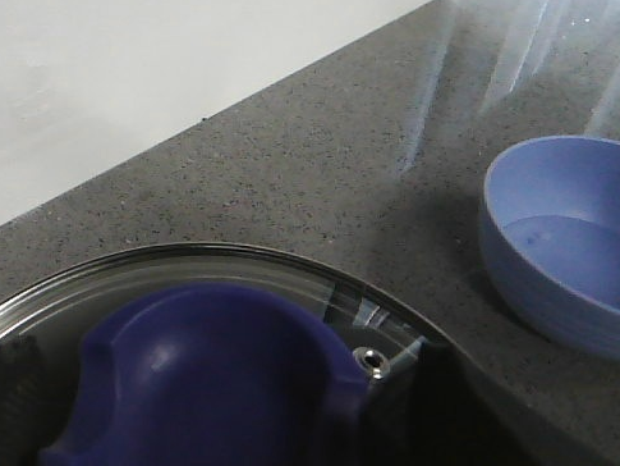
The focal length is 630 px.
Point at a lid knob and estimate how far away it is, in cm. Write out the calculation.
Position in the image: (207, 415)
Edge pixels: (73, 410), (344, 410)
Apparent size = 344 - 73 = 271 px
Actual size: about 4.6 cm
Distance = focal length * actual size / apparent size = 630 * 4.6 / 271 = 10.7 cm
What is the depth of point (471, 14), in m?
0.660
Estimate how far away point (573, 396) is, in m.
0.341
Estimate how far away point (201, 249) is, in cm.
21.3
